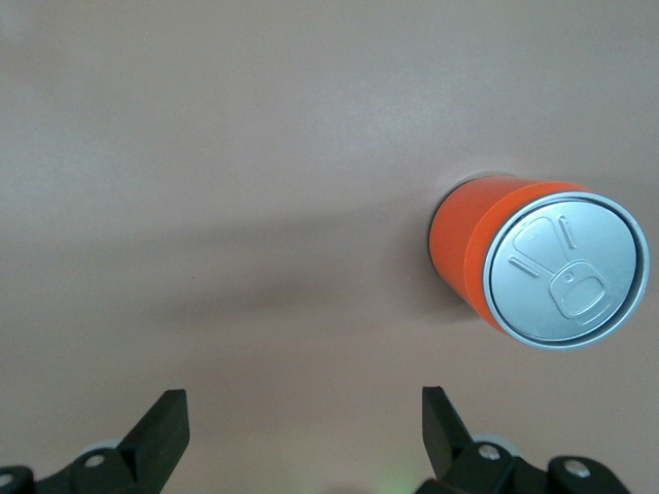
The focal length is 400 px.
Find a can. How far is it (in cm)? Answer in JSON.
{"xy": [548, 257], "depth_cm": 39.2}
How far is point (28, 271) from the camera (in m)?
0.613
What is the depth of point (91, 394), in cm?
65.7
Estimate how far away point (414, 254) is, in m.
0.601
